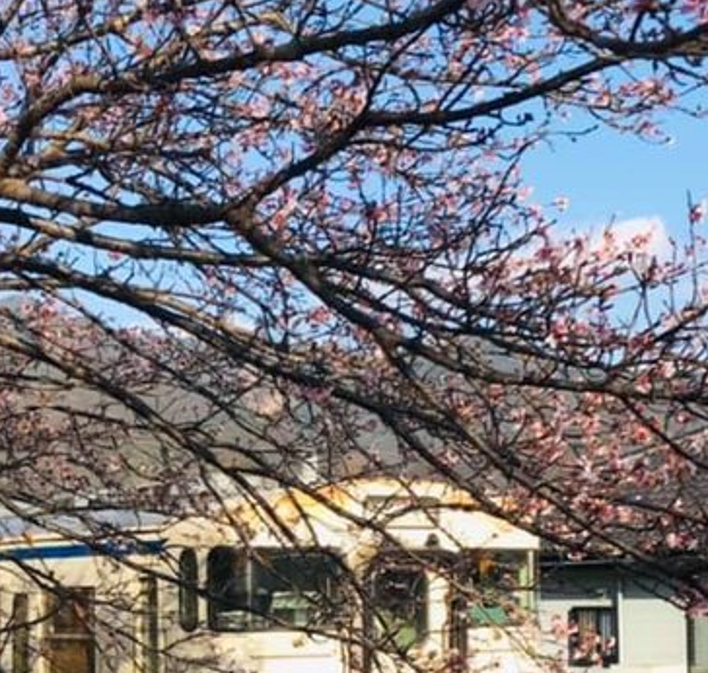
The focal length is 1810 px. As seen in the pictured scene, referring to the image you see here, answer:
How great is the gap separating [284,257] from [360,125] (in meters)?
0.44

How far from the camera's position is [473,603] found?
724cm

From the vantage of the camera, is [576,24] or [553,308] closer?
[576,24]

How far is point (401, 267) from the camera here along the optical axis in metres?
5.78

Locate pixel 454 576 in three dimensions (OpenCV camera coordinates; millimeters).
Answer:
(358, 861, 6505)

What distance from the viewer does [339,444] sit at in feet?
23.1

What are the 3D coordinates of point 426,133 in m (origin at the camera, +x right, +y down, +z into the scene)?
(0.21, -0.58, 5.18)

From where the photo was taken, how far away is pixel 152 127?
5.97 m

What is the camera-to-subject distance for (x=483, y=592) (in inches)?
251

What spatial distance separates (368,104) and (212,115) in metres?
1.71

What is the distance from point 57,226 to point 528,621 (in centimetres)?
246

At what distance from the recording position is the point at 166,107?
19.4 ft

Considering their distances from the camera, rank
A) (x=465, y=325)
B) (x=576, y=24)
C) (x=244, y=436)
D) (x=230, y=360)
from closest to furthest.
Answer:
(x=576, y=24)
(x=465, y=325)
(x=230, y=360)
(x=244, y=436)

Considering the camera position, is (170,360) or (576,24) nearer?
(576,24)

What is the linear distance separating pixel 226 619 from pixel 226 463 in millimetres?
4460

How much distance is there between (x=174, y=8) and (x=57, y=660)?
289 inches

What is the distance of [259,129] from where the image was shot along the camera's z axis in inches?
249

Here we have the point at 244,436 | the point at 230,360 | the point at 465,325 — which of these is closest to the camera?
the point at 465,325

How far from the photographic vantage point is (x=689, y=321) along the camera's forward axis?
16.9 ft

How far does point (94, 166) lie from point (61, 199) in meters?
0.55

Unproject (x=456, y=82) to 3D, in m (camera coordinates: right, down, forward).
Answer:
(0.29, -0.72, 5.09)

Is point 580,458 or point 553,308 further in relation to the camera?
point 580,458

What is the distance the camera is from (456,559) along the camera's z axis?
21.3 feet
